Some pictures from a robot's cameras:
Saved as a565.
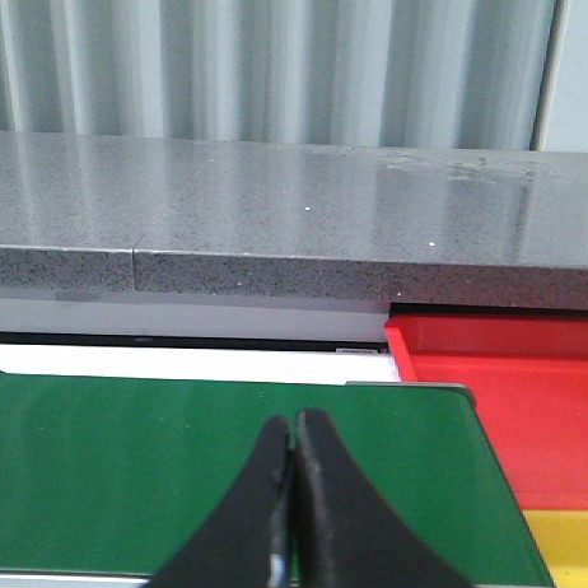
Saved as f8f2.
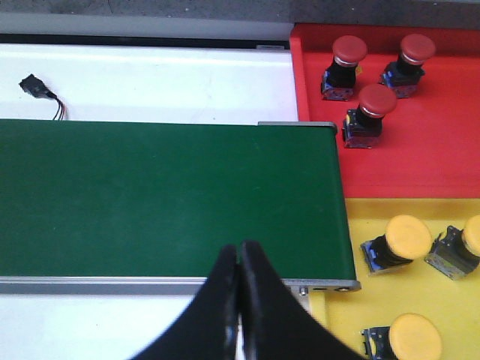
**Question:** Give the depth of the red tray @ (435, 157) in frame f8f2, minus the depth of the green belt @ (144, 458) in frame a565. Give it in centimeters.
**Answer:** 11.6 centimetres

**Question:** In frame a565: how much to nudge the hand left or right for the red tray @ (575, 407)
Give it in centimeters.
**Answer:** 21.5 centimetres right

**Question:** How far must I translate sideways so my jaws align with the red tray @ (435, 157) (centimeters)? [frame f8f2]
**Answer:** 22.3 centimetres right

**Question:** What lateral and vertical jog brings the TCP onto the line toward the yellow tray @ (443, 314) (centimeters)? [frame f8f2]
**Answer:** 18.9 centimetres right; 17.7 centimetres down

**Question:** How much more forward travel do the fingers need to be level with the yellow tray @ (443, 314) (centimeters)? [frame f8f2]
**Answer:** 18.4 centimetres

